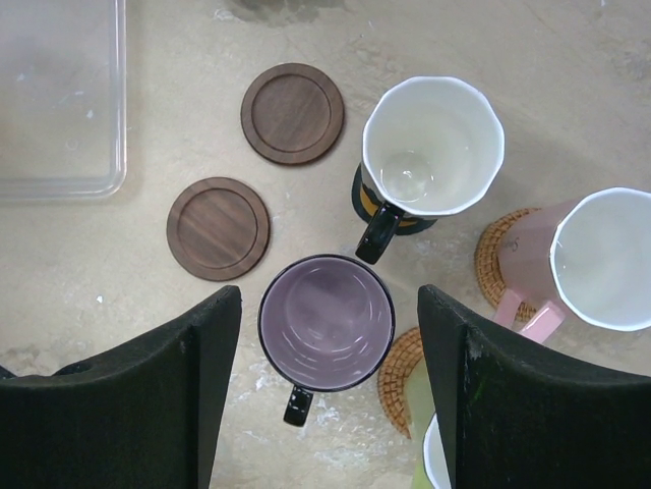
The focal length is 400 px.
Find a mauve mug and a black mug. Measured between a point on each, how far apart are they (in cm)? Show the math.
Mauve mug: pixel (326, 321), depth ≈ 29.5 cm
Black mug: pixel (432, 145), depth ≈ 30.7 cm
Gap in the image plane ≈ 15.6 cm
Depth gap = 30.7 − 29.5 = 1.2 cm
Total distance = √(gap in the image plane² + depth gap²) = √(15.6² + 1.2²) = 15.6 cm
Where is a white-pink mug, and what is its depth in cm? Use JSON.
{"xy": [600, 260], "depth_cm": 29.2}
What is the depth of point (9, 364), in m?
0.350
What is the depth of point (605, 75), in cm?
34.9
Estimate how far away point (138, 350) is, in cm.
8.6
